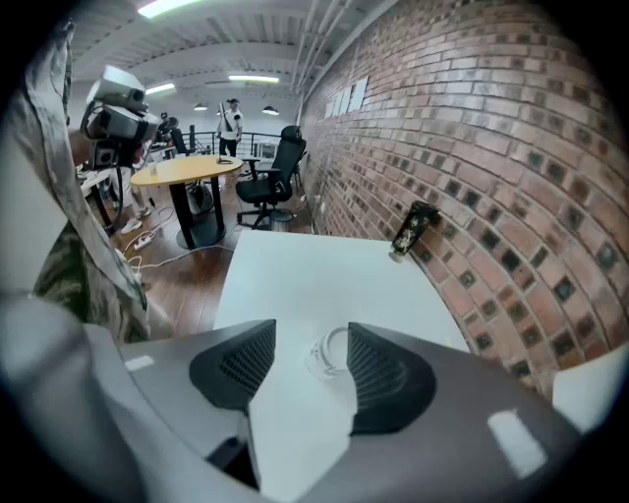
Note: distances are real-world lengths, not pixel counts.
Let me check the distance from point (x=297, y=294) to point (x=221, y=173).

Around 104.9 centimetres

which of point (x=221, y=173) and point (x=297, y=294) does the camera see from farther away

Point (x=221, y=173)

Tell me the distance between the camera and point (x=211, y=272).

Around 111.5 centimetres

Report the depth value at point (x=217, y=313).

Around 22.9 centimetres

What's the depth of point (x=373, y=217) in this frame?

Around 76.8 centimetres

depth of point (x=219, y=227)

Around 148.7 centimetres

